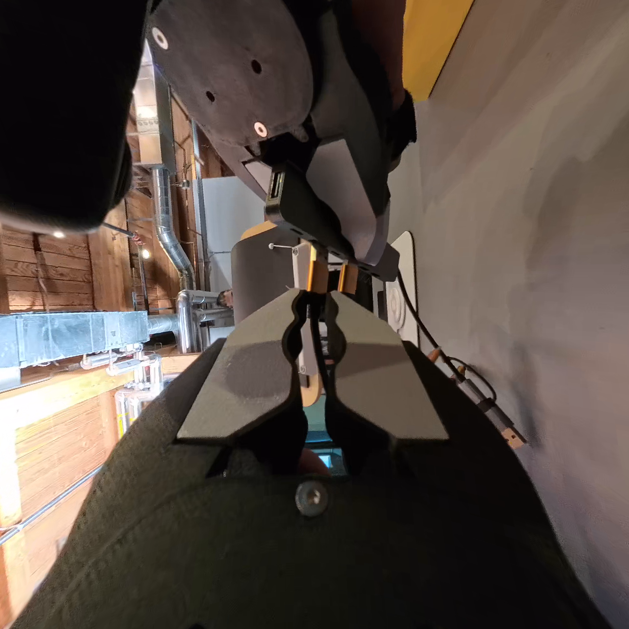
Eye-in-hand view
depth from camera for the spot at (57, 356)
around 1.75 meters
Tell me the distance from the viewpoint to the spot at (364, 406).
around 0.07 meters
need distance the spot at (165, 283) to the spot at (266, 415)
around 4.82 meters
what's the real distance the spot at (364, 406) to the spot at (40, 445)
around 3.61 meters
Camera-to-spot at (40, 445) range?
around 2.39 meters
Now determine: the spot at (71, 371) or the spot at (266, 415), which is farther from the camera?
the spot at (71, 371)
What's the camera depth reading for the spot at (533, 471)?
around 0.18 meters
